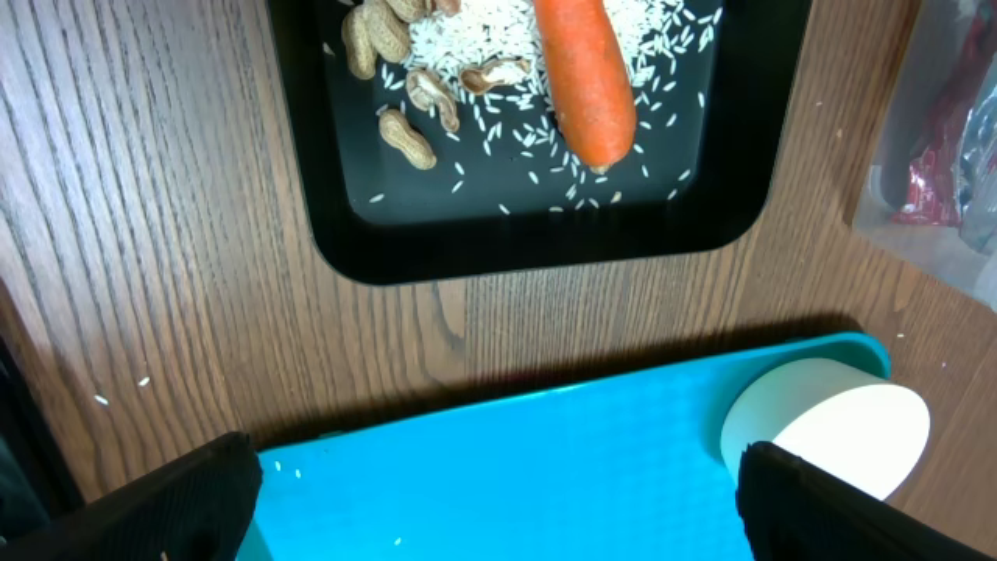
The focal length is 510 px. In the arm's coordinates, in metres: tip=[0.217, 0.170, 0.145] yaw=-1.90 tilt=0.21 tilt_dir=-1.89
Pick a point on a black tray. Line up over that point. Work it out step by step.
Black tray: at (433, 234)
Where the gripper would land: (428, 212)
Error right in the image ≈ 0.001 m
Error up in the image ≈ -0.009 m
Image right, in the arm's axes = (cos(yaw), sin(yaw)) = (cos(-1.90), sin(-1.90)) = (-0.323, -0.946)
Image up, in the arm's axes = (-sin(yaw), cos(yaw)) = (0.946, -0.323)
Move = error right × image right + error up × image up = 0.001 × (-0.323, -0.946) + (-0.009) × (0.946, -0.323) = (-0.009, 0.002) m
New position = tip + move = (0.217, 0.170) + (-0.009, 0.002) = (0.208, 0.172) m
Distance to move = √((-0.009)² + 0.002²) = 0.009 m
Already lined up (within 0.02 m)? 0.009 < 0.02, so yes
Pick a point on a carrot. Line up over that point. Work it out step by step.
Carrot: at (586, 69)
Where the gripper would land: (428, 212)
Error right in the image ≈ 0.058 m
Error up in the image ≈ 0.061 m
Image right, in the arm's axes = (cos(yaw), sin(yaw)) = (cos(-1.90), sin(-1.90)) = (-0.323, -0.946)
Image up, in the arm's axes = (-sin(yaw), cos(yaw)) = (0.946, -0.323)
Move = error right × image right + error up × image up = 0.058 × (-0.323, -0.946) + 0.061 × (0.946, -0.323) = (0.039, -0.075) m
New position = tip + move = (0.217, 0.170) + (0.039, -0.075) = (0.256, 0.095) m
Distance to move = √(0.039² + (-0.075)²) = 0.085 m
Already lined up (within 0.02 m)? 0.085 ≥ 0.02, so no
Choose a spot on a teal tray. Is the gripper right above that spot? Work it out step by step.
Teal tray: at (572, 472)
Where the gripper would land: (428, 212)
Error right in the image ≈ 0.082 m
Error up in the image ≈ -0.178 m
Image right, in the arm's axes = (cos(yaw), sin(yaw)) = (cos(-1.90), sin(-1.90)) = (-0.323, -0.946)
Image up, in the arm's axes = (-sin(yaw), cos(yaw)) = (0.946, -0.323)
Move = error right × image right + error up × image up = 0.082 × (-0.323, -0.946) + (-0.178) × (0.946, -0.323) = (-0.195, -0.020) m
New position = tip + move = (0.217, 0.170) + (-0.195, -0.020) = (0.022, 0.150) m
Distance to move = √((-0.195)² + (-0.020)²) = 0.196 m
Lined up (within 0.02 m)? 0.196 ≥ 0.02, so no
